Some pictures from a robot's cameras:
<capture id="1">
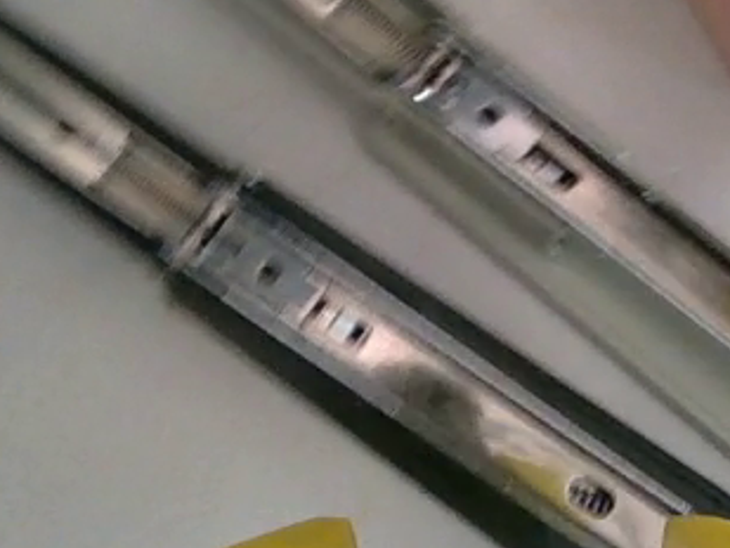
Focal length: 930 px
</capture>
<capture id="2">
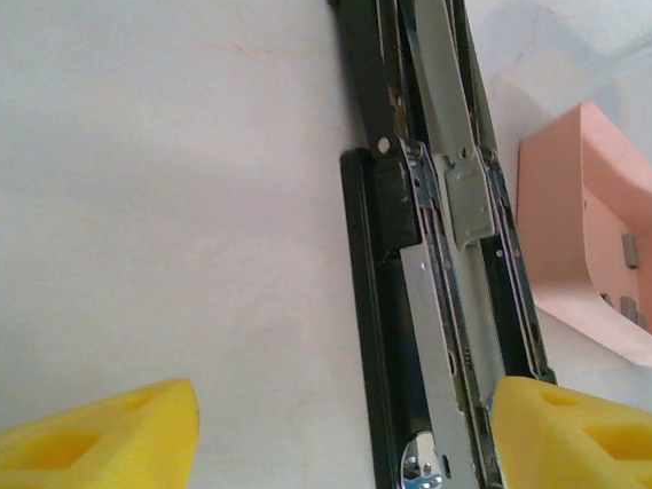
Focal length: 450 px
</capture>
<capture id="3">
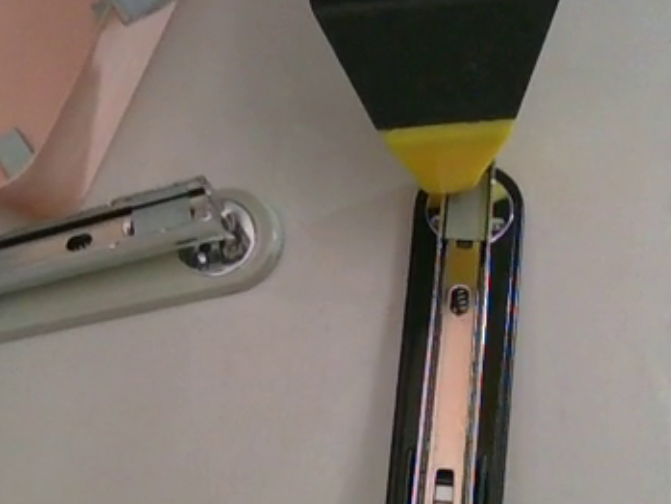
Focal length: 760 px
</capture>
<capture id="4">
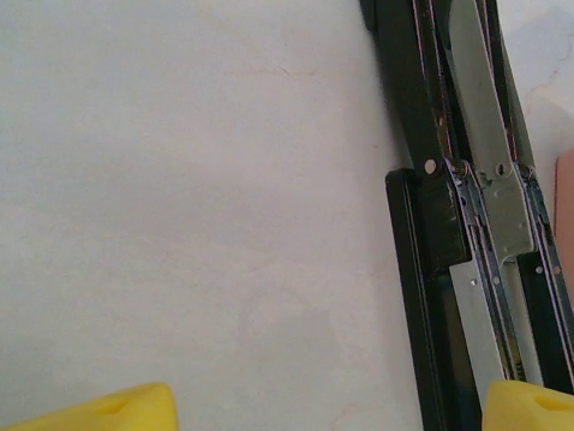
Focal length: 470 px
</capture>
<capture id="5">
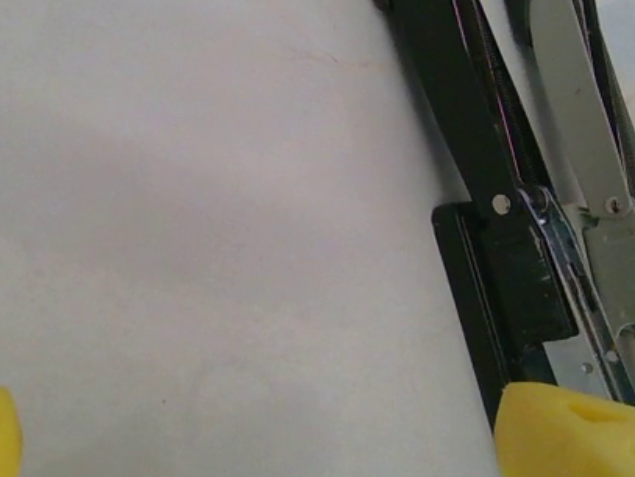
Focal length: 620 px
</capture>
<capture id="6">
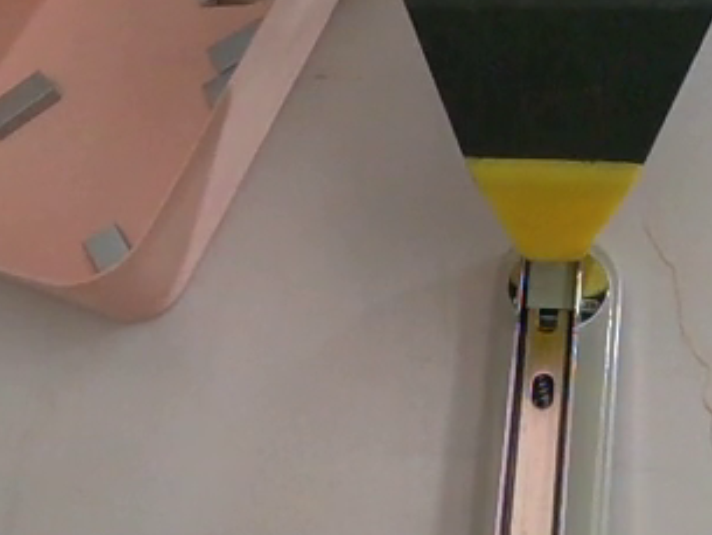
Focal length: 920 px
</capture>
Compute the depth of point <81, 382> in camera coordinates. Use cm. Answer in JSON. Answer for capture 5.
{"value_cm": 12.1}
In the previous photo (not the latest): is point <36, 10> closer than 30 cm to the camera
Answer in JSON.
{"value": true}
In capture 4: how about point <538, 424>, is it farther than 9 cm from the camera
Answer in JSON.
{"value": false}
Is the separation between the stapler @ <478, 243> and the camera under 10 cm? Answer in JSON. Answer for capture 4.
{"value": false}
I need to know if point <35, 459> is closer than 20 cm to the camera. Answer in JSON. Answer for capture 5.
{"value": true}
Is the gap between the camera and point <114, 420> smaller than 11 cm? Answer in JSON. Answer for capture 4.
{"value": true}
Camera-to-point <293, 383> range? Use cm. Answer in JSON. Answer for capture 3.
{"value_cm": 25.0}
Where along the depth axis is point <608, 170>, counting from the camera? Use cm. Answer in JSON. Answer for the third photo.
{"value_cm": 25.8}
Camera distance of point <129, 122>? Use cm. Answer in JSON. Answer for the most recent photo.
{"value_cm": 32.7}
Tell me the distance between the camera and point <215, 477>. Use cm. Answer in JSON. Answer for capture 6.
{"value_cm": 26.6}
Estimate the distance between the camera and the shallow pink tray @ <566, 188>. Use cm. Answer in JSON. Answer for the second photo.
{"value_cm": 24.3}
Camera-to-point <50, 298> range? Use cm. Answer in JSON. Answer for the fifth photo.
{"value_cm": 12.1}
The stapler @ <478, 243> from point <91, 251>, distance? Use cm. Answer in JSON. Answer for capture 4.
{"value_cm": 13.9}
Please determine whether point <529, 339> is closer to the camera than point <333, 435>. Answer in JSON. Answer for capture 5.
{"value": false}
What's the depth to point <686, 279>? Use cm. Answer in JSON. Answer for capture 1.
{"value_cm": 17.0}
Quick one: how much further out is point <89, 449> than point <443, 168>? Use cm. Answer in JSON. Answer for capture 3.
{"value_cm": 4.2}
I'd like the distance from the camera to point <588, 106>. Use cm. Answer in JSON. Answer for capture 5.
{"value_cm": 23.8}
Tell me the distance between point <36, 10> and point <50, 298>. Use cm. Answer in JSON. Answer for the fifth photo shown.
{"value_cm": 6.9}
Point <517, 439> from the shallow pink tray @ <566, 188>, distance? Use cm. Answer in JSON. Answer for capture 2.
{"value_cm": 20.0}
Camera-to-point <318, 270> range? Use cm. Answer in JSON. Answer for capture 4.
{"value_cm": 17.8}
